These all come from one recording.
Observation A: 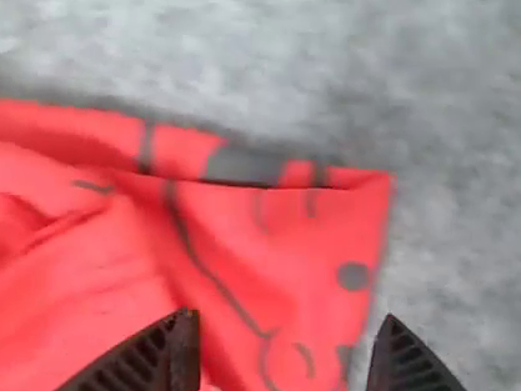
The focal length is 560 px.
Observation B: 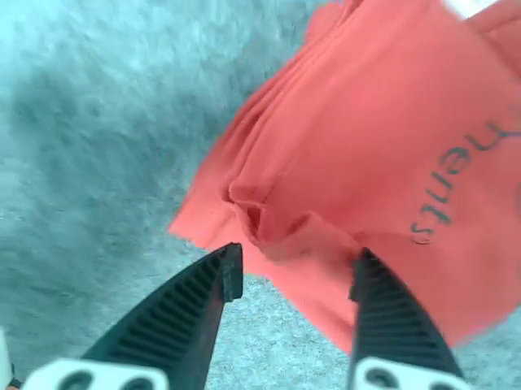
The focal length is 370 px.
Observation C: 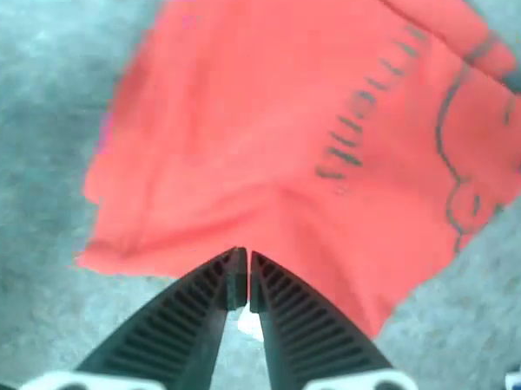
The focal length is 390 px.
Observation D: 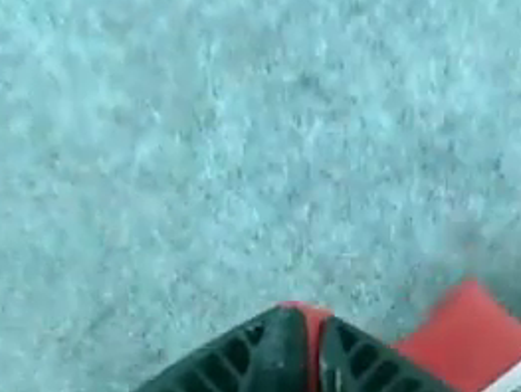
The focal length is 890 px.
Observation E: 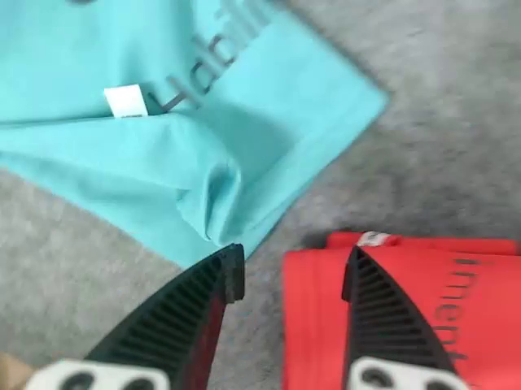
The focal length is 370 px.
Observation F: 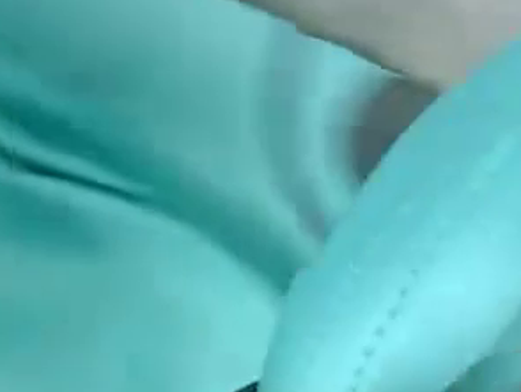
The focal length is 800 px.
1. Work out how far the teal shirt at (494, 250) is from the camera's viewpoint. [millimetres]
104
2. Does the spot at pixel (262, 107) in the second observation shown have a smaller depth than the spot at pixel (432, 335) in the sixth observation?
no
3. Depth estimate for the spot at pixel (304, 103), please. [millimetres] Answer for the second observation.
150
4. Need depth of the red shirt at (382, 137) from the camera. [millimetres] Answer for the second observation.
157
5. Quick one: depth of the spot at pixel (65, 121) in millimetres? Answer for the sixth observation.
193
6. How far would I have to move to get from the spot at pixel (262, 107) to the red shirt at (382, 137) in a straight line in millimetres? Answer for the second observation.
52
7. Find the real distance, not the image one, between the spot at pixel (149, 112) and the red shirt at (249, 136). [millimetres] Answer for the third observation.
46
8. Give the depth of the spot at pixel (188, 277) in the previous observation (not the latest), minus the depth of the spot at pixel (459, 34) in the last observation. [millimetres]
-81
